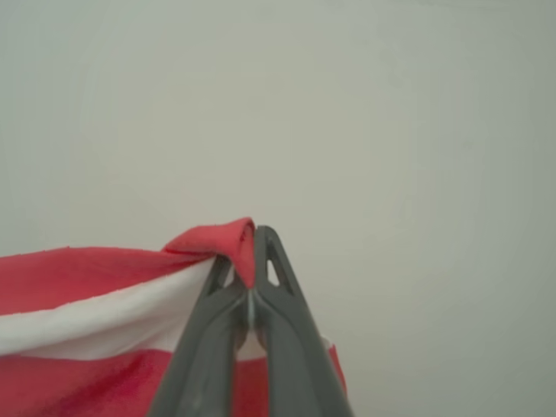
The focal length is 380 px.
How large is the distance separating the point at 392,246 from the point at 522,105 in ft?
0.52

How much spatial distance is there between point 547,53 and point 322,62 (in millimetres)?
188

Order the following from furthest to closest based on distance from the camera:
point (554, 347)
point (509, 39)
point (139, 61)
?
point (139, 61)
point (509, 39)
point (554, 347)

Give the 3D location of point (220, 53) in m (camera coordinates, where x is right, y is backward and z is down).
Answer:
(-0.057, -0.379, -0.154)

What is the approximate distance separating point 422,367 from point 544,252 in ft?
0.45

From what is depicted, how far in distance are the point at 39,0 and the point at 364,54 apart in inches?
13.87

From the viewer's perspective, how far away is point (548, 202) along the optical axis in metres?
0.29

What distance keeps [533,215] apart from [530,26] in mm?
165

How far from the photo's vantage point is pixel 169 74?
15.53 inches

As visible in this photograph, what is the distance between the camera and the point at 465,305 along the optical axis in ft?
1.00

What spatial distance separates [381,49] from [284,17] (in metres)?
0.10

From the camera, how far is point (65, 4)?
1.327ft

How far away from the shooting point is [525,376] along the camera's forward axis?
0.971 feet

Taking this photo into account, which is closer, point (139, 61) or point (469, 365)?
point (469, 365)

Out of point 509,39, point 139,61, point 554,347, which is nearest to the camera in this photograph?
point 554,347

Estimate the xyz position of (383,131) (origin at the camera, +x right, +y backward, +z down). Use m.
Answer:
(0.095, -0.347, -0.069)

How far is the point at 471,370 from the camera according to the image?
315mm

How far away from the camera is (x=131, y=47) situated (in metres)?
0.40

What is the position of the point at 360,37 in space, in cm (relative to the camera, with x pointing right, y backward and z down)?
(7.5, -35.1, -15.4)

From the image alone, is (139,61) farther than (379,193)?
Yes

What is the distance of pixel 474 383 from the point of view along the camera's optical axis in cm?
31.7

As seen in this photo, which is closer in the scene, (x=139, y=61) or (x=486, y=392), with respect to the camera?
(x=486, y=392)

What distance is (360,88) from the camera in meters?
0.35
